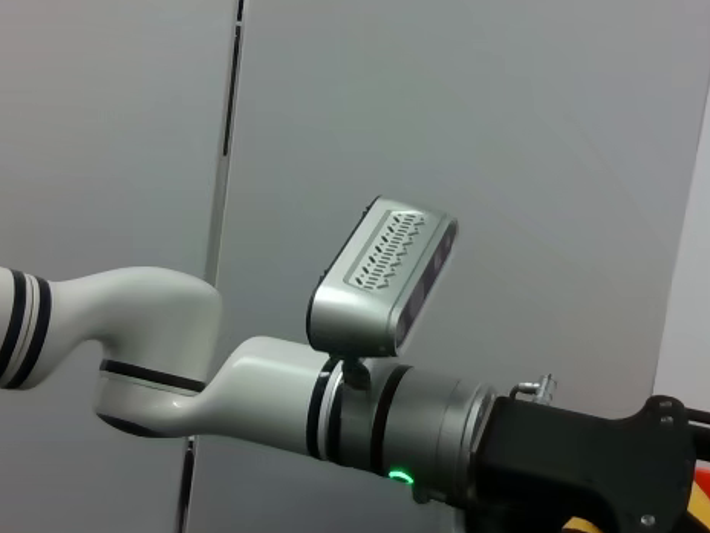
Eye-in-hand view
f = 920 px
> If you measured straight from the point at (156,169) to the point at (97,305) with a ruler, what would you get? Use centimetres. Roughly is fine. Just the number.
26
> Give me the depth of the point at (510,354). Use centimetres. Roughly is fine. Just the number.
79
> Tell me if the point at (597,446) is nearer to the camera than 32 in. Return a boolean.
True
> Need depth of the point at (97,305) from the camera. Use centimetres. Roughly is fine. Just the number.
47
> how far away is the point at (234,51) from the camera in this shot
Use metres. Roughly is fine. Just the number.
0.71
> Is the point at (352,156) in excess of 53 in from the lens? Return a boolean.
False
